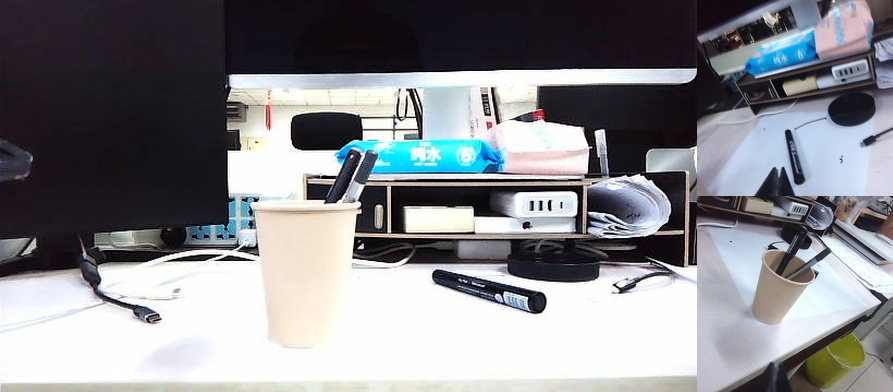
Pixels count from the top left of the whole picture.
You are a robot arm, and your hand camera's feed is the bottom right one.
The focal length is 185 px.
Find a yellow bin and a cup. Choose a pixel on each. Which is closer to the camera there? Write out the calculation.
Yellow bin: at (836, 366), depth ≈ 83.0 cm
Cup: at (776, 290), depth ≈ 23.6 cm
Compare the depths: 23.6 < 83.0
Closer: cup
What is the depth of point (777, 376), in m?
0.087
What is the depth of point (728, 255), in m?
0.372
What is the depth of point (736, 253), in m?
0.390
